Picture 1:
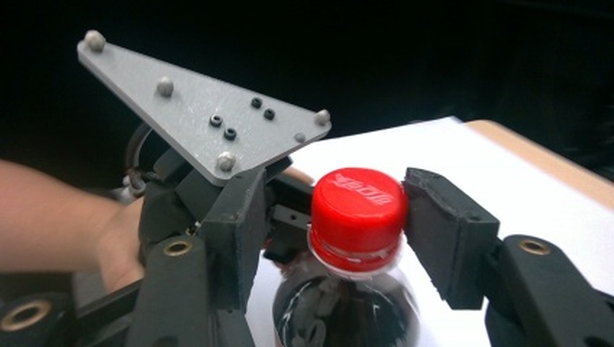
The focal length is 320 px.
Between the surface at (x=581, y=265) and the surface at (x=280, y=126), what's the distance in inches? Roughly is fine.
Approximately 15 inches.
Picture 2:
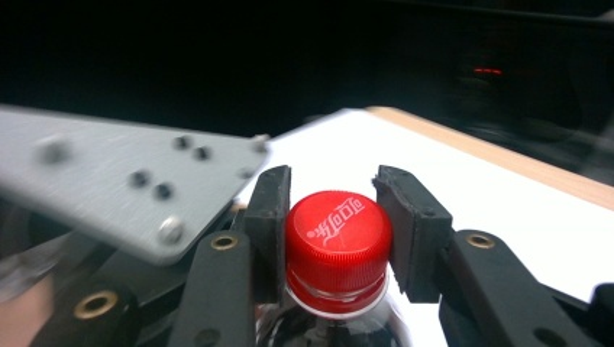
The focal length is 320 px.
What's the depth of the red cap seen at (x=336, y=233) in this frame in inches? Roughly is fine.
Approximately 3 inches.
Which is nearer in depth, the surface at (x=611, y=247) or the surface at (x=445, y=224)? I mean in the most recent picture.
The surface at (x=445, y=224).
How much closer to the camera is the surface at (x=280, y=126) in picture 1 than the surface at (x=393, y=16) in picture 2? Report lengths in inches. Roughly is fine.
50 inches.
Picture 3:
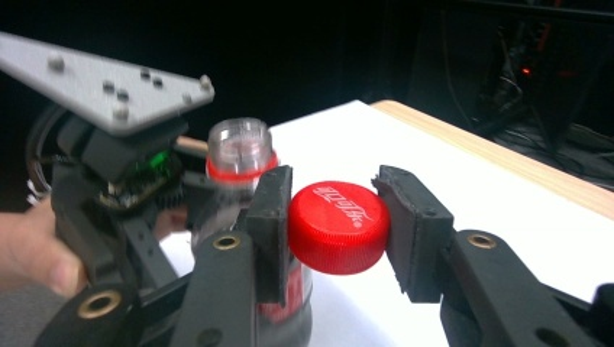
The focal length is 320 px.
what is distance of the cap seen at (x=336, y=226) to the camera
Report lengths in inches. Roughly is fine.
Approximately 3 inches.
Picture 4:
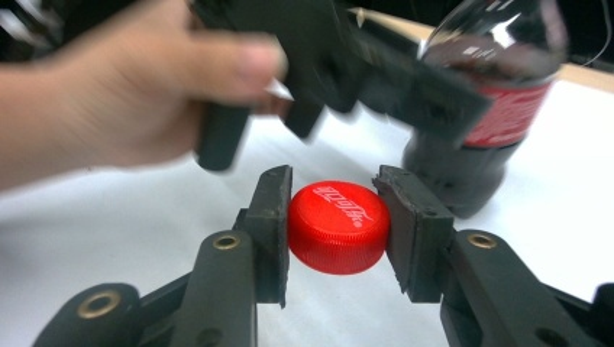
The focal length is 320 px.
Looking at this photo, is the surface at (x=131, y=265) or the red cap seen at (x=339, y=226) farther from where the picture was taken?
The surface at (x=131, y=265).
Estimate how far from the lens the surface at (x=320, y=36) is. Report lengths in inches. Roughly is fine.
Approximately 4 inches.
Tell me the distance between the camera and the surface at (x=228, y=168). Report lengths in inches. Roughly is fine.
Approximately 7 inches.
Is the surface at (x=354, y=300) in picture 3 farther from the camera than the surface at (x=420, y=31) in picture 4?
No.
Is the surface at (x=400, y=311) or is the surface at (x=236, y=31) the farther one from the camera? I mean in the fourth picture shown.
The surface at (x=400, y=311).
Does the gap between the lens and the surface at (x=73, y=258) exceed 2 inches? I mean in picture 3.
Yes.
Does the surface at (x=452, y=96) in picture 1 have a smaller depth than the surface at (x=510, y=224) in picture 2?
No.
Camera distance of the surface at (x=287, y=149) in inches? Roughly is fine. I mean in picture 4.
Approximately 11 inches.
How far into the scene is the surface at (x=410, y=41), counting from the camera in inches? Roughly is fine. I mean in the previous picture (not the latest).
Approximately 57 inches.
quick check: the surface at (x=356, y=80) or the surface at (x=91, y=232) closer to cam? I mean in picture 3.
The surface at (x=91, y=232).
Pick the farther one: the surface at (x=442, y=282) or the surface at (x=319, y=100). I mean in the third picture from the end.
The surface at (x=319, y=100).
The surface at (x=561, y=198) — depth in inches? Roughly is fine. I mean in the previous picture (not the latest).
Approximately 15 inches.
